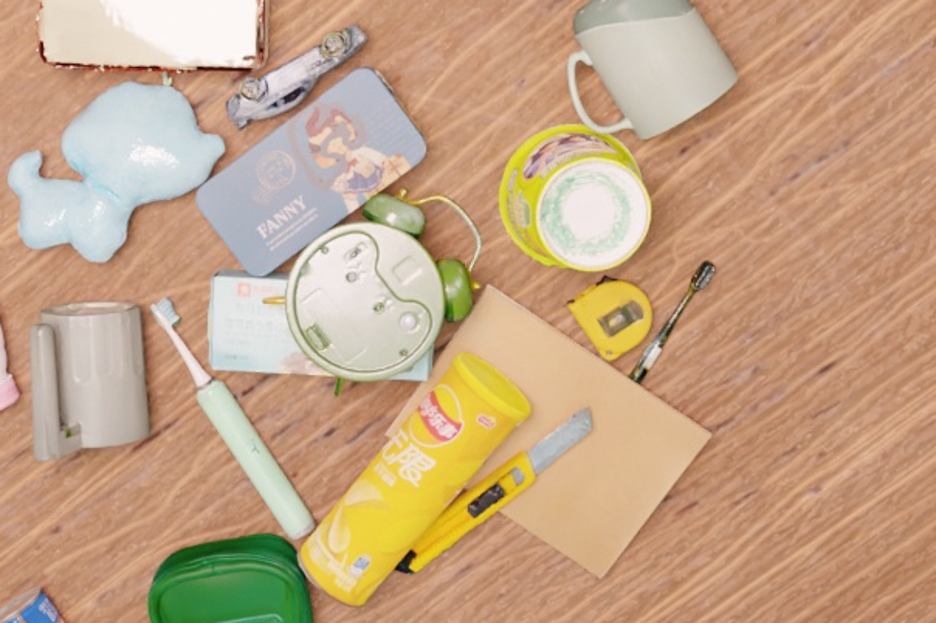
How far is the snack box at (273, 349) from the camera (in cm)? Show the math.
Edge pixels: (207, 336), (430, 347)
True size across the view: about 17.5 cm
Apparent size = sqrt((430 - 207)^2 + (347 - 336)^2) = 223 px
Focal length: about 1420 px
Depth = focal length * true size / apparent size = 1420 * 17.5 / 223 = 111.4 cm
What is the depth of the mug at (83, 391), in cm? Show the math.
Edge pixels: (90, 302), (90, 449)
True size across the view: about 11.3 cm
Apparent size = 449 - 302 = 147 px
Depth = focal length * true size / apparent size = 1420 * 11.3 / 147 = 109.2 cm
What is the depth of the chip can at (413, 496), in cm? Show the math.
Edge pixels: (504, 375), (316, 587)
True size across the view: about 22.2 cm
Apparent size = sqrt((504 - 316)^2 + (587 - 375)^2) = 283 px
Depth = focal length * true size / apparent size = 1420 * 22.2 / 283 = 111.4 cm
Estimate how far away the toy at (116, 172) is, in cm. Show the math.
Edge pixels: (22, 240), (190, 103)
True size across the view: about 16.6 cm
Apparent size = sqrt((190 - 22)^2 + (240 - 103)^2) = 217 px
Depth = focal length * true size / apparent size = 1420 * 16.6 / 217 = 108.6 cm
